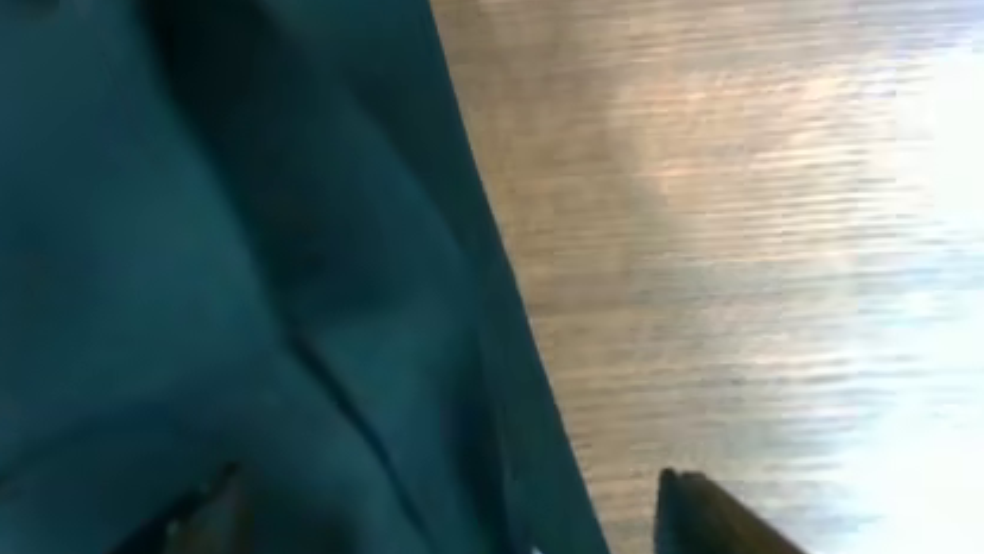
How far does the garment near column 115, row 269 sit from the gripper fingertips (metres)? ~0.106 metres.
